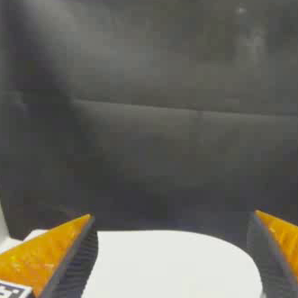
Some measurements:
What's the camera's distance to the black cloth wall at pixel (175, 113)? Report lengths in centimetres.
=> About 71.8 cm.
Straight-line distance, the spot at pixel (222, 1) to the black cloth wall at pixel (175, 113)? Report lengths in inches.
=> About 14.2 in.
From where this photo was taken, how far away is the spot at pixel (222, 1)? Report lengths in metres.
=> About 0.655 m.
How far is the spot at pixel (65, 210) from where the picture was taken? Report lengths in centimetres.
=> About 80.0 cm.
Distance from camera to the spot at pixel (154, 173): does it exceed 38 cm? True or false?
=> True.
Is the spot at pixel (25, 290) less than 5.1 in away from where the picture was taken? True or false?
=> True.
